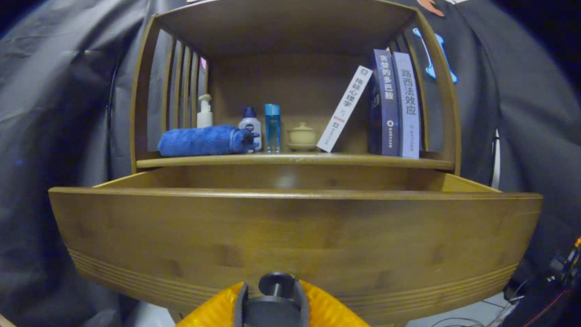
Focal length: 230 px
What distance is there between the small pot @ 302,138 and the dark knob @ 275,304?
Around 19.1 inches
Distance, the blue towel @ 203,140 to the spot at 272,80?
Around 15.4 inches
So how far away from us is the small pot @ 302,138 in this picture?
Around 21.8 inches
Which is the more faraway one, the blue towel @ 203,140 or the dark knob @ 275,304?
The blue towel
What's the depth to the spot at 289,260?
Around 5.4 inches
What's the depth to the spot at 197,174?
Around 16.0 inches
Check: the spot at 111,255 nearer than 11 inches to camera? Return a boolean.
True
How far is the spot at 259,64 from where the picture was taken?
Around 26.0 inches
